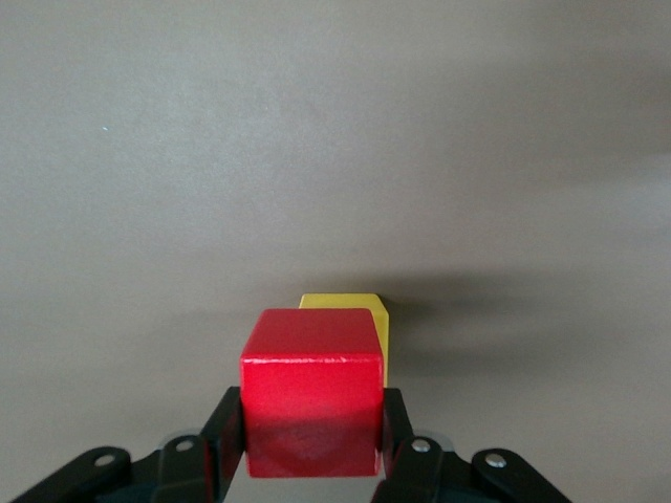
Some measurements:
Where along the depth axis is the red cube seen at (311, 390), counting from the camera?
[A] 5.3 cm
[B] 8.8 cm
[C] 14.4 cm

C

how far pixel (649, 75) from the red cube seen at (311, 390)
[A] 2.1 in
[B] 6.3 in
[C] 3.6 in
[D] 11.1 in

D

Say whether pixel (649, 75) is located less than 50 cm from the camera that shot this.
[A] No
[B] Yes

B

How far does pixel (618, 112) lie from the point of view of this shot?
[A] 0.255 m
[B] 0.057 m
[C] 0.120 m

A

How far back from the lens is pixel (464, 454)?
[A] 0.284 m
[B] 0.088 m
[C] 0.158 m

A

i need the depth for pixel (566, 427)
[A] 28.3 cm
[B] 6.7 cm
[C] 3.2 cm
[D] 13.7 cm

A

